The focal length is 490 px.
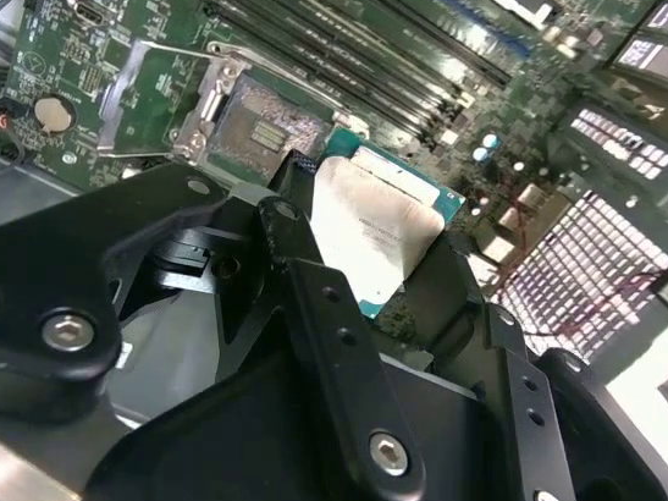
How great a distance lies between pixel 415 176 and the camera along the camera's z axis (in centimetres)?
14.5

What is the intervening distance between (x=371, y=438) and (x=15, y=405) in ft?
0.147

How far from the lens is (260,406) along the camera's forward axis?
72mm

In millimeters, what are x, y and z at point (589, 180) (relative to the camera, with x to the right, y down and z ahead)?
(142, -39, 265)

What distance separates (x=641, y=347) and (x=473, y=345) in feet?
0.335

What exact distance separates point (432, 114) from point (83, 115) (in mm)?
205

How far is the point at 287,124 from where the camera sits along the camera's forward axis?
0.923 feet

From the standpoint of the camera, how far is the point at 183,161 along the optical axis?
0.971ft

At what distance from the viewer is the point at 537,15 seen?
0.637 feet

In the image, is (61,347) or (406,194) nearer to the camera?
(61,347)

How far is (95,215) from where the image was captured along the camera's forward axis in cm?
8.5

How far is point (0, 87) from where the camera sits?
28.8 cm

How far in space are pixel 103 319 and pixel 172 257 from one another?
0.039 meters

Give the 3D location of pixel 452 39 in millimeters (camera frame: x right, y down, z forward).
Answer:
(64, -113, 257)

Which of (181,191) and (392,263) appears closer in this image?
(181,191)

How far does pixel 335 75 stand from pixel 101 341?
0.235 m

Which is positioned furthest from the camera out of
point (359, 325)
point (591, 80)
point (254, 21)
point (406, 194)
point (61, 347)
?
point (254, 21)

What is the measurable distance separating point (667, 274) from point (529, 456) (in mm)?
145

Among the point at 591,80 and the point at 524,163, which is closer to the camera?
the point at 591,80

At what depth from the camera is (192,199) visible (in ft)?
0.337

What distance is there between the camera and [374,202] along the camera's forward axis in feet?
0.480

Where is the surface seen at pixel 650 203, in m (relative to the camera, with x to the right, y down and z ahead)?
(0.130, -0.019, 0.195)

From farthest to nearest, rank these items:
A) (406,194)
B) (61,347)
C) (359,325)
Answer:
(406,194) > (359,325) > (61,347)
